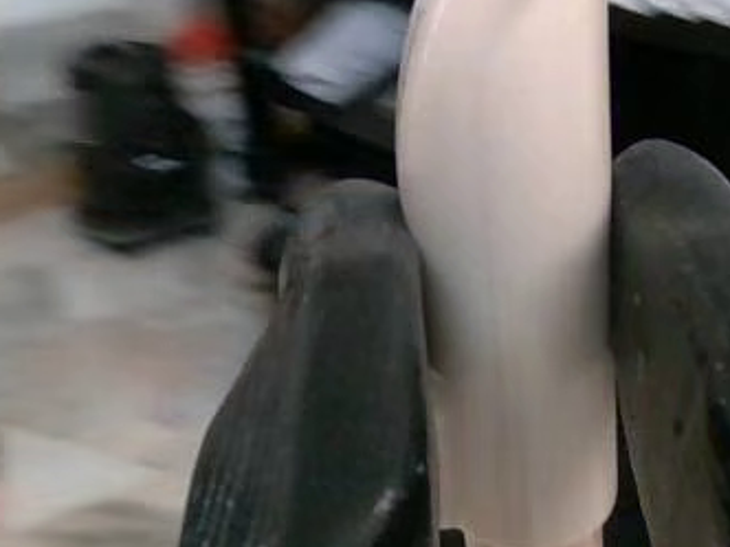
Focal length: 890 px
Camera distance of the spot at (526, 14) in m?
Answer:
0.072m.
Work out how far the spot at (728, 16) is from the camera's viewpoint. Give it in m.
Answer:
0.865m.
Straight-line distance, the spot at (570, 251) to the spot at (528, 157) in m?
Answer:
0.011m.
